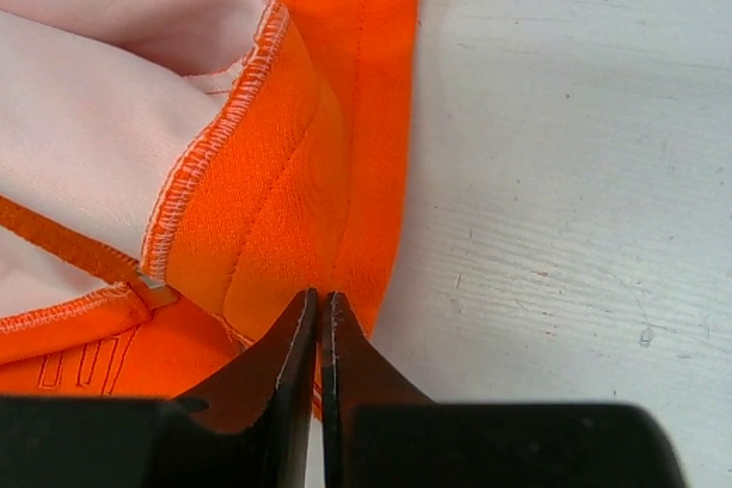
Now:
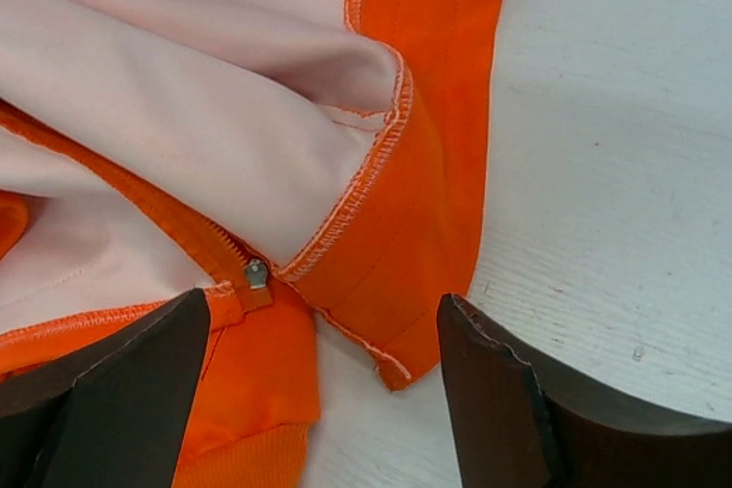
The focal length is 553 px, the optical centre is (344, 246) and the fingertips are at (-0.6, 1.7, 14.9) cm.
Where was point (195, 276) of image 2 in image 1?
[93, 278]
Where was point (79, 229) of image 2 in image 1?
out of view
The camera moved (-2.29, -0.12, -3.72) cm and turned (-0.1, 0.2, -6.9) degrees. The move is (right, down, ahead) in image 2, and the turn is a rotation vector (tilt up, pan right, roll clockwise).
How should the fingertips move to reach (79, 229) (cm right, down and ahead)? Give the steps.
Match in image 1: out of view, so can't triangulate
Estimated depth: about 27.0 cm
Right of the camera: about -13.1 cm
Down from the camera: about -0.8 cm
Offset = (right, down, depth) - fingertips = (-13.1, -0.8, 27.0) - (-0.6, 1.7, 14.9) = (-12.5, -2.5, 12.1) cm
If I closed now, would that point be between the fingertips? no
